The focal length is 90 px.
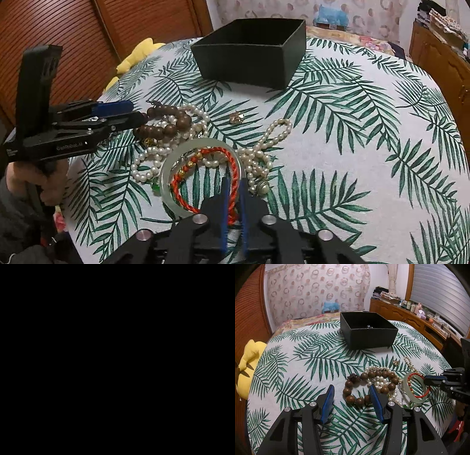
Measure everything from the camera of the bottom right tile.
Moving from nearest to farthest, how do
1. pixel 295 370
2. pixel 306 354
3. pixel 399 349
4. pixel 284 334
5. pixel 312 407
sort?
pixel 312 407, pixel 295 370, pixel 306 354, pixel 399 349, pixel 284 334

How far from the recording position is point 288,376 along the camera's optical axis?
151 mm

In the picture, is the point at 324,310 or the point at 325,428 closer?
the point at 325,428

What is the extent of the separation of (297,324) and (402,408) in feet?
4.391

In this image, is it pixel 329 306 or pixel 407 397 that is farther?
pixel 329 306

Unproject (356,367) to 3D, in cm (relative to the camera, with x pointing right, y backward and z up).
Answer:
(0.9, -17.9, -0.7)

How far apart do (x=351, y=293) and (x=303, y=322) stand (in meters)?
1.306

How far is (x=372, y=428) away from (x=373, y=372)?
0.307ft

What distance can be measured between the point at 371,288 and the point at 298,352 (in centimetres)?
234.7

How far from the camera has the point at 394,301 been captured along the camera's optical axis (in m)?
1.296

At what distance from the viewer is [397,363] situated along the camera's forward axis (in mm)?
191

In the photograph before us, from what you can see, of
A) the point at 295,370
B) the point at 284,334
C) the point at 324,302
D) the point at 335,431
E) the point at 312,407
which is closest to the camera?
the point at 312,407

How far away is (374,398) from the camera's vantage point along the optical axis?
0.095m

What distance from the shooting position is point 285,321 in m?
0.988

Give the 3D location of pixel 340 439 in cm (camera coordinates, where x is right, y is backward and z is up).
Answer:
(-1.6, -9.1, -10.5)

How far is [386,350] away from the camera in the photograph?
0.224 metres

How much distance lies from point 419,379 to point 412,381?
2.2 centimetres

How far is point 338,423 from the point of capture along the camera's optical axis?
108 mm

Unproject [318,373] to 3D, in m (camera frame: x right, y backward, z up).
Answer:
(-0.065, -0.163, -0.018)

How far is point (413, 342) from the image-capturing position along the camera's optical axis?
0.275 metres

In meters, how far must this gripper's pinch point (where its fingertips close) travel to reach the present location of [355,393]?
0.019

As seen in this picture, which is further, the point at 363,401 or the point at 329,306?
the point at 329,306

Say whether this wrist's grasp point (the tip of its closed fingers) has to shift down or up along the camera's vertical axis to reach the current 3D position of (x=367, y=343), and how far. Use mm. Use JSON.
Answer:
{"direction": "up", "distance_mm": 82}

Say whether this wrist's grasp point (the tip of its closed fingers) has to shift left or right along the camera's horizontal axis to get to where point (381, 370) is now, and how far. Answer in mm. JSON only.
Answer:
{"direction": "right", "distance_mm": 60}

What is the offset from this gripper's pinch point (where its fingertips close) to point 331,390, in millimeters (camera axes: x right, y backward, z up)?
(-27, 22, 2)

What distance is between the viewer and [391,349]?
0.748ft
